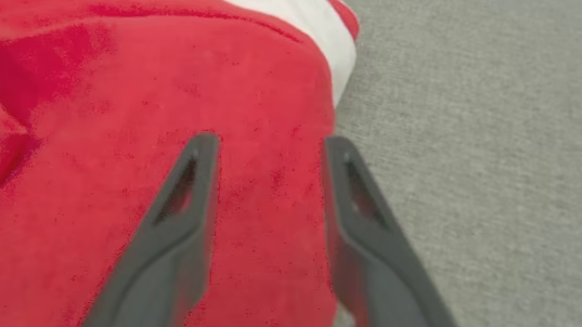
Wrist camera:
Prompt: what is distance of the red cloth at pixel (270, 146) to the camera
Answer in meters.
Response: ~0.135 m.

Prompt: Is it the case that point (146, 117) lies farther from the camera than point (412, 188)? Reply YES or NO.
Response: NO.

Prompt: Estimate how far from the lens point (379, 12) is. Answer in meters.
Response: ~0.233 m.

Prompt: Looking at this photo, what's the depth of point (542, 262)? Answer in meters.
Response: ~0.163 m.

